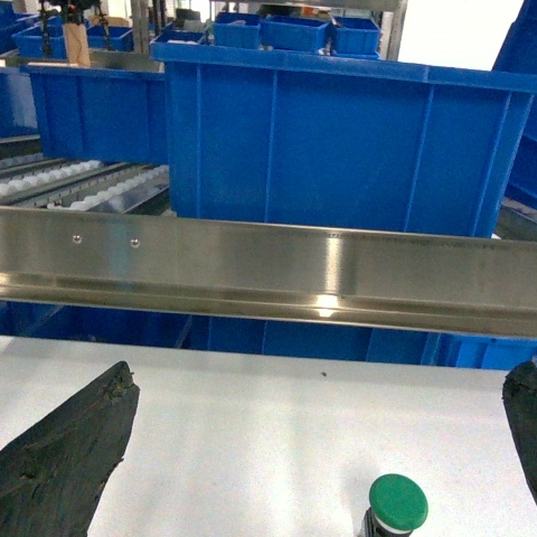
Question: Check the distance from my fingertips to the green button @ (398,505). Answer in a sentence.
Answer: The distance separating the green button @ (398,505) from the fingertips is 228 millimeters.

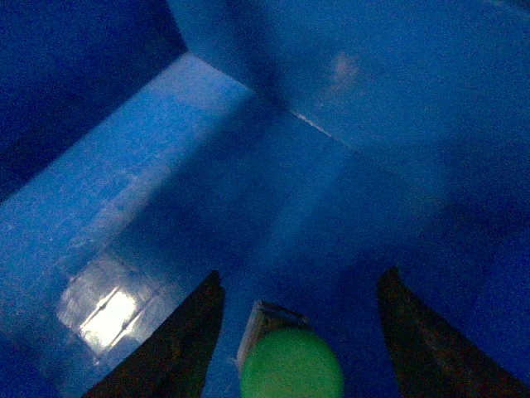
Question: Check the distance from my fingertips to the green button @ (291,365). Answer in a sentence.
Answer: The distance separating the green button @ (291,365) from the fingertips is 24 millimeters.

